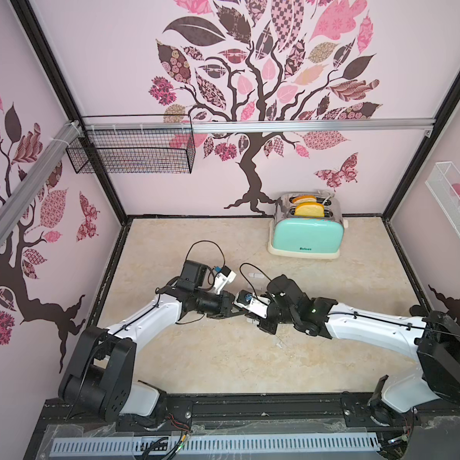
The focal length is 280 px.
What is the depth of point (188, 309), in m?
0.668
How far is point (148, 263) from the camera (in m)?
1.088
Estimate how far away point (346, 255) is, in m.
1.099
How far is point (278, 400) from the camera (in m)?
0.785
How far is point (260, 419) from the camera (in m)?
0.748
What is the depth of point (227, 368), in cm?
83.7
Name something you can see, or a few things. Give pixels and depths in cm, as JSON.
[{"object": "black base rail", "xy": [271, 417], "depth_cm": 75.4}, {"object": "white slotted cable duct", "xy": [341, 441], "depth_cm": 71.6}, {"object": "mint green toaster", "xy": [304, 226], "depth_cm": 97.1}]
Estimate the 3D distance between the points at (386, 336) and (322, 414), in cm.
40.9
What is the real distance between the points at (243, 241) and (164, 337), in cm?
47.2
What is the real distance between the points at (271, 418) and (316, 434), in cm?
12.1
